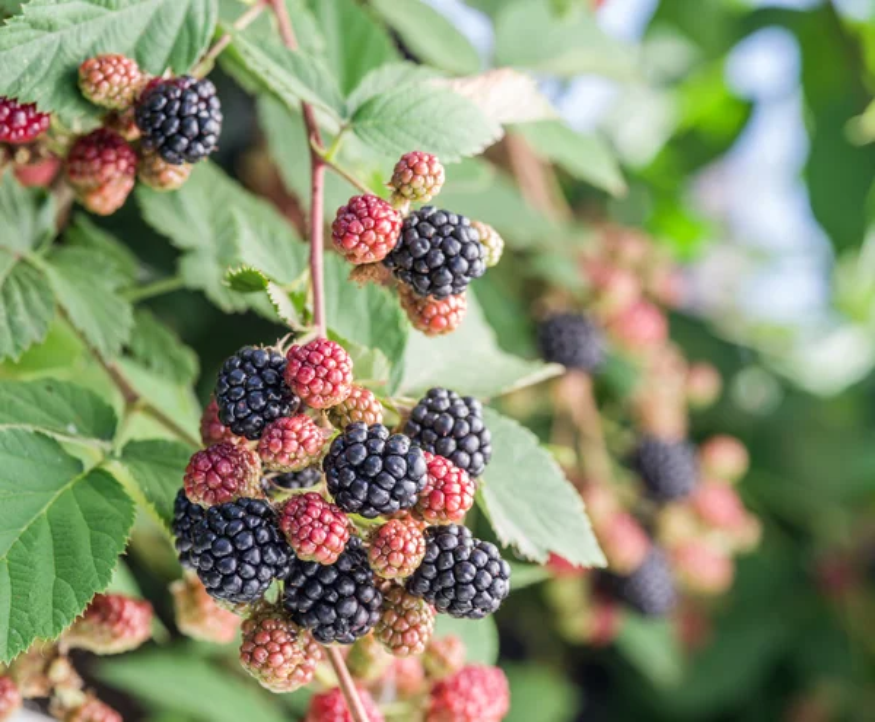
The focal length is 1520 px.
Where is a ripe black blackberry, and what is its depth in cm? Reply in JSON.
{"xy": [334, 595], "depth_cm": 30.0}
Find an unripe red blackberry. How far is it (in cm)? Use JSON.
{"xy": [111, 625], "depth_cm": 34.2}
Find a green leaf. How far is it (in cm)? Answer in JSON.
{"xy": [534, 498], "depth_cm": 34.4}
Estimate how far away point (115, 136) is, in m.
0.345
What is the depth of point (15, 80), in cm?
32.0
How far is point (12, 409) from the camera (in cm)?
33.1
